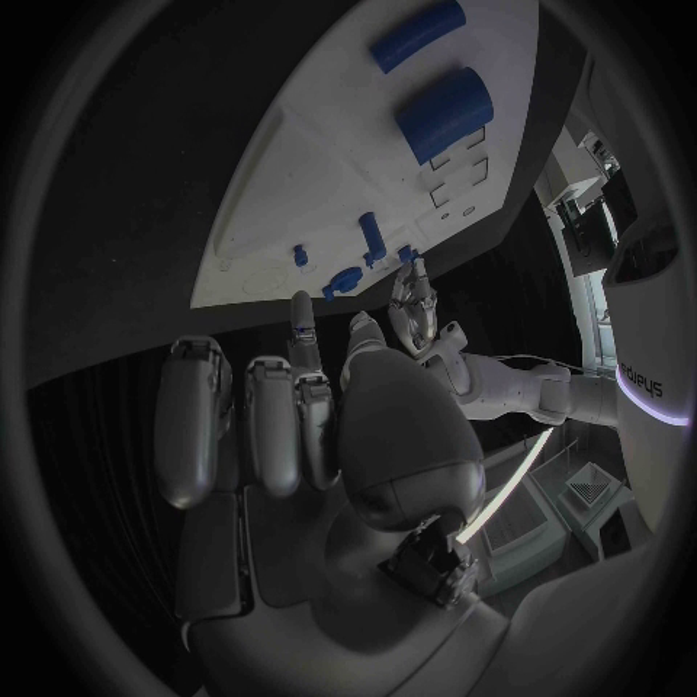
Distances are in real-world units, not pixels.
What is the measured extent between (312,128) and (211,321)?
0.284m

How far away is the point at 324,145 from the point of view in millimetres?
96

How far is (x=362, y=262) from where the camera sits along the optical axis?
1.028 ft

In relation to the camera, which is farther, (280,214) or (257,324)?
(257,324)

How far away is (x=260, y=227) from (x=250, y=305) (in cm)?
18.9

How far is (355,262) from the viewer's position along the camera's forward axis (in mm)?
300

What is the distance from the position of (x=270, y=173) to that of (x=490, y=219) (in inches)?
17.99

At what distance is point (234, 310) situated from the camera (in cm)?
28.2

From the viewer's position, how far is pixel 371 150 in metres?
0.120

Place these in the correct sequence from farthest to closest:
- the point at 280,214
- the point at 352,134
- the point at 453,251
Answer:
the point at 453,251, the point at 280,214, the point at 352,134

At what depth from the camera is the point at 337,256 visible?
9.68 inches

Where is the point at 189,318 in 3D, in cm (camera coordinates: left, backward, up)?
(22.4, -23.1, 3.3)

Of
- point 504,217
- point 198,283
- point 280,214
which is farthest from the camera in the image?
point 504,217

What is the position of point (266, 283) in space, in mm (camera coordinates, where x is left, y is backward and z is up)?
(105, -250, 69)

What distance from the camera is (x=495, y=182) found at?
0.617 ft

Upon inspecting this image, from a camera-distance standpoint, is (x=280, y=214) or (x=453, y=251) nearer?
(x=280, y=214)

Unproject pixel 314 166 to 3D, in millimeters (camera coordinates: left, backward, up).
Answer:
(19, -106, 94)

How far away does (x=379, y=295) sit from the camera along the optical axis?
2.040 feet

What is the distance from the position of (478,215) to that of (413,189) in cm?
20.4

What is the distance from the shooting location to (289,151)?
0.294ft

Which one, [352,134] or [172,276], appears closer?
[352,134]

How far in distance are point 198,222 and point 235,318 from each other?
0.702ft

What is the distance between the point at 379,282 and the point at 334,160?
15.55 inches
